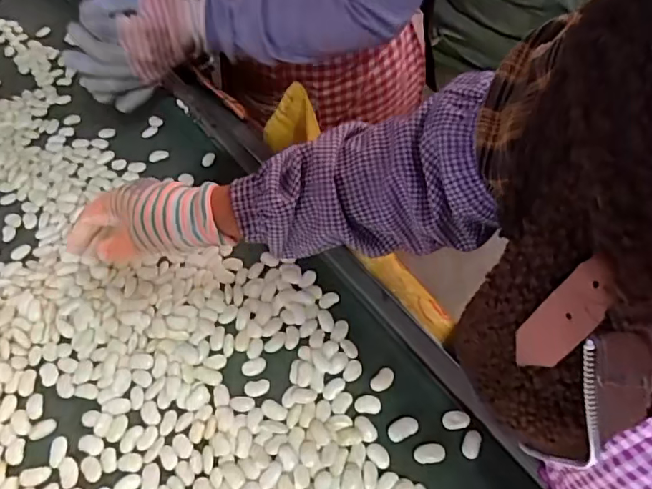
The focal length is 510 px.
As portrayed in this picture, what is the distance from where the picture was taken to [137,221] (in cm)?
43.5

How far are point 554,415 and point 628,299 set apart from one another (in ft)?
0.34

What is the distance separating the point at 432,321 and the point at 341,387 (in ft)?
0.33

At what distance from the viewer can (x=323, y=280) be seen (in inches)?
19.98

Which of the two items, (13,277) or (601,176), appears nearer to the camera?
(601,176)

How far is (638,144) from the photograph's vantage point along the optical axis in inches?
6.51

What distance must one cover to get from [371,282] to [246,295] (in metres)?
0.12

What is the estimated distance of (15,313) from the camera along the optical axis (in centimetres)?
49.7

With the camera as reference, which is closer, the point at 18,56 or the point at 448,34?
the point at 18,56

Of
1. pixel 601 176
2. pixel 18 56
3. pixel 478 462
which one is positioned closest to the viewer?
pixel 601 176

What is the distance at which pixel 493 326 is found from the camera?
0.878 ft

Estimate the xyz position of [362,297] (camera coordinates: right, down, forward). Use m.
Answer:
(0.034, 0.050, 0.486)

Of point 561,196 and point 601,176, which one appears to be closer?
point 601,176

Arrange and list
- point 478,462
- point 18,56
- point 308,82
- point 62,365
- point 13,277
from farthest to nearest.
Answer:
point 18,56, point 308,82, point 13,277, point 62,365, point 478,462

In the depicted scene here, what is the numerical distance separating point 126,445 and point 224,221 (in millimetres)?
206

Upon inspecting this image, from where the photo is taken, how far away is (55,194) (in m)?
0.60

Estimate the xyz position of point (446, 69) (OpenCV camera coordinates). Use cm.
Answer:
(48.4, -70.5, 207.7)

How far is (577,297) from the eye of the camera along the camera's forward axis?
0.682 feet

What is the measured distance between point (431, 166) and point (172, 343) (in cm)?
28.3

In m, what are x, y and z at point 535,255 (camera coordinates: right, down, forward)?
(0.090, 0.005, 0.220)

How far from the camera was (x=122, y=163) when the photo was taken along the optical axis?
24.58 inches

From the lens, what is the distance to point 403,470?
0.41 meters

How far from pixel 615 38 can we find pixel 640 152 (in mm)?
44
